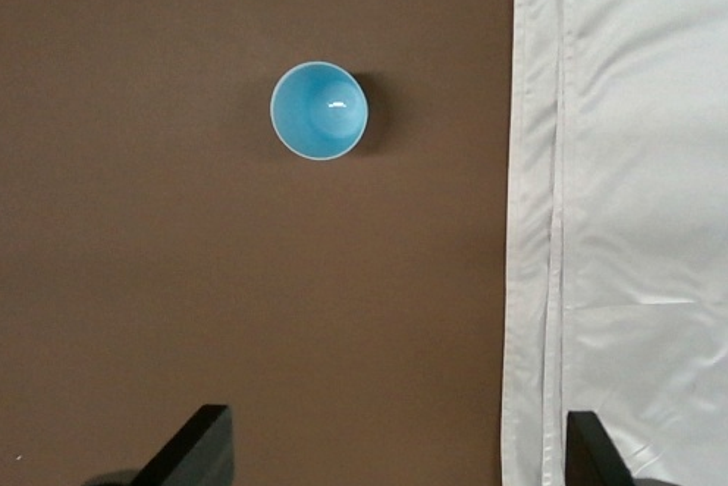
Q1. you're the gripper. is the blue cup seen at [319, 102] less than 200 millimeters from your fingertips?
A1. no

